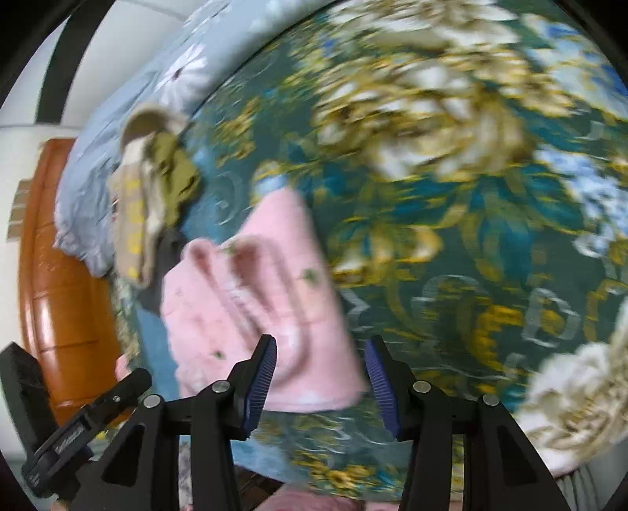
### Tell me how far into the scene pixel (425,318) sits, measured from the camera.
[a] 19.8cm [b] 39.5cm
[a] 19.8cm

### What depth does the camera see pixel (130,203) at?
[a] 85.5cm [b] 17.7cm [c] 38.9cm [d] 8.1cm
[c] 38.9cm

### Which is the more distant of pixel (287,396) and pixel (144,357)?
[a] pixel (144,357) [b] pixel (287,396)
[a] pixel (144,357)

